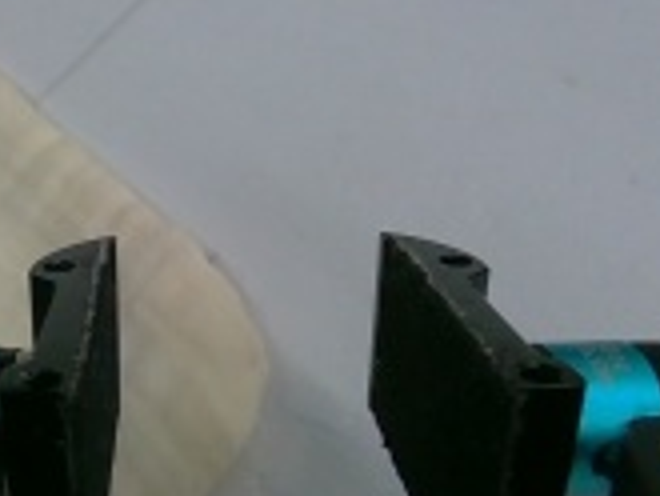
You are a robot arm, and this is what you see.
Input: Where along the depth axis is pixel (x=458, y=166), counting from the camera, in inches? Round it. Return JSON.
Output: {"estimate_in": 6}
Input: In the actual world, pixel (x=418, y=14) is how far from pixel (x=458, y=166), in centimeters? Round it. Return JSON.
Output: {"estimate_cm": 4}
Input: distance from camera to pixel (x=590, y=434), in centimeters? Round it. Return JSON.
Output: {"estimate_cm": 8}
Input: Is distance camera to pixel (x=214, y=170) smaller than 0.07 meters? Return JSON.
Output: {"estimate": false}
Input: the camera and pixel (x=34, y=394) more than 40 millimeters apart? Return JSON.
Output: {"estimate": true}
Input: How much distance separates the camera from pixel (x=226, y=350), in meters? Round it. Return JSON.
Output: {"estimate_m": 0.14}
